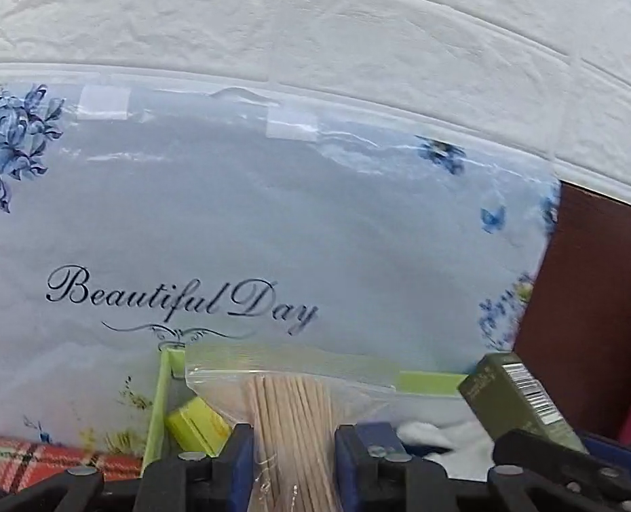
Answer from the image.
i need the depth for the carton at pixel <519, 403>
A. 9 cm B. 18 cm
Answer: B
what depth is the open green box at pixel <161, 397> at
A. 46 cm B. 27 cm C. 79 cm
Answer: B
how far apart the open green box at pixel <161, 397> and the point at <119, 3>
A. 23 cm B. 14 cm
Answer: A
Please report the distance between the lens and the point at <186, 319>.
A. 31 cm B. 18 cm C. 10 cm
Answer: A
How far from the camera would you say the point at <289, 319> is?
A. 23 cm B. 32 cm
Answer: B
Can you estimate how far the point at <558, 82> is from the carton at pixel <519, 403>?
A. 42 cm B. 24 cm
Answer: B
